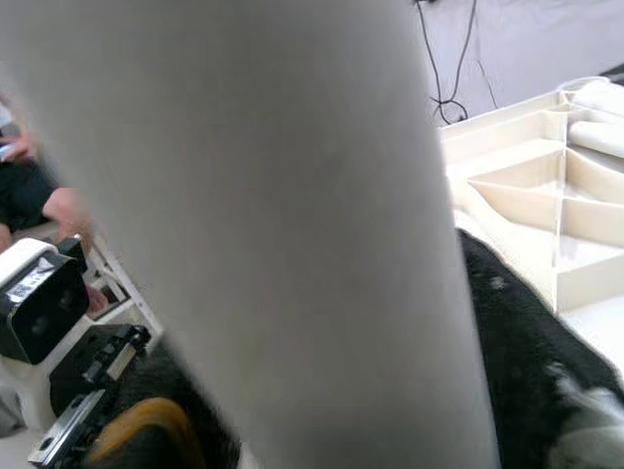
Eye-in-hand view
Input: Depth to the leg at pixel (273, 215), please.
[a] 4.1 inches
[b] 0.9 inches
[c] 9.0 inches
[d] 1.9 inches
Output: d
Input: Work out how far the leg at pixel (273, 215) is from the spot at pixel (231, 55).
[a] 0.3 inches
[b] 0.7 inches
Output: b
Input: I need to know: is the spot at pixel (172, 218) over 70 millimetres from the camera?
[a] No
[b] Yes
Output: a
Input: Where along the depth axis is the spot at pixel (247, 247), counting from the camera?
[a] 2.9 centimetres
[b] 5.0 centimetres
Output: b
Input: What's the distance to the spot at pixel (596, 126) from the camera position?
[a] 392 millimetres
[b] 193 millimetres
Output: a
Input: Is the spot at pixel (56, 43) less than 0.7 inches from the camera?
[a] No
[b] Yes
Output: a
